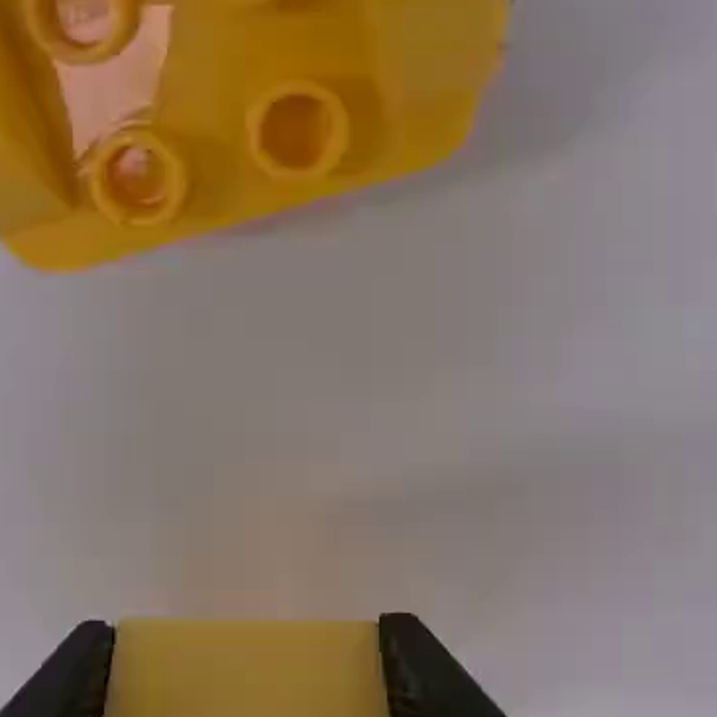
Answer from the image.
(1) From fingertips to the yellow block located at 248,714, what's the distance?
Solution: 1.2 centimetres
